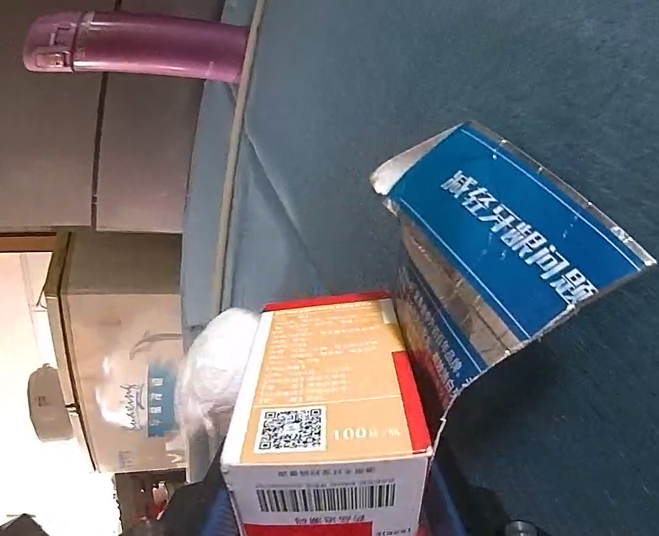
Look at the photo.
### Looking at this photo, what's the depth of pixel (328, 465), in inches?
3.5

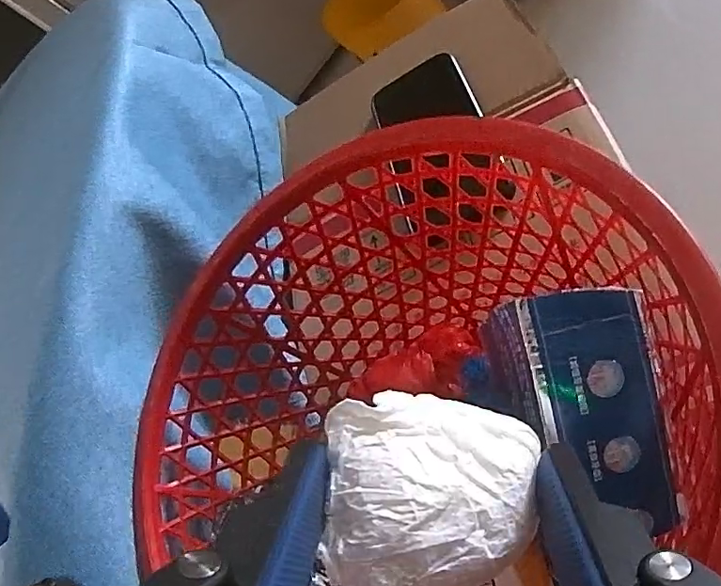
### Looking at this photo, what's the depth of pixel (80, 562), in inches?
8.1

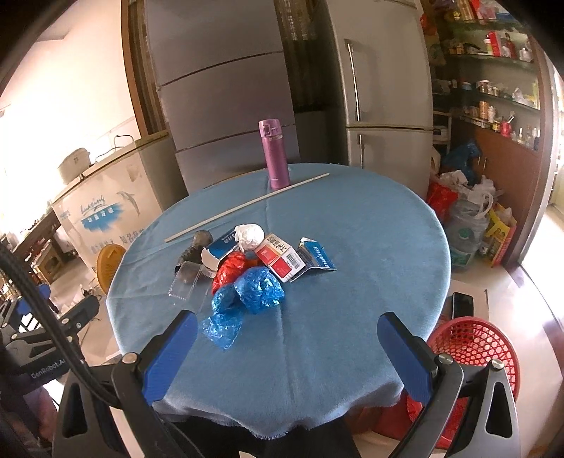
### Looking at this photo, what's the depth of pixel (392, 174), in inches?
38.7

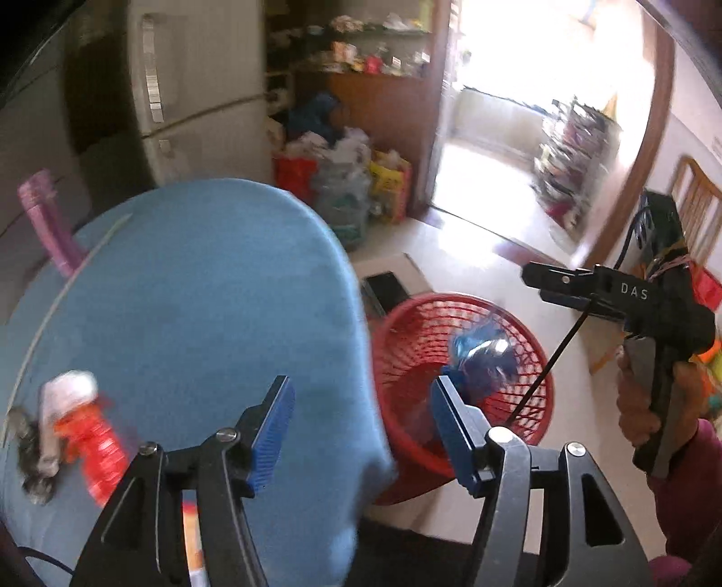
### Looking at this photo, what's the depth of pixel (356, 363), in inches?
9.9

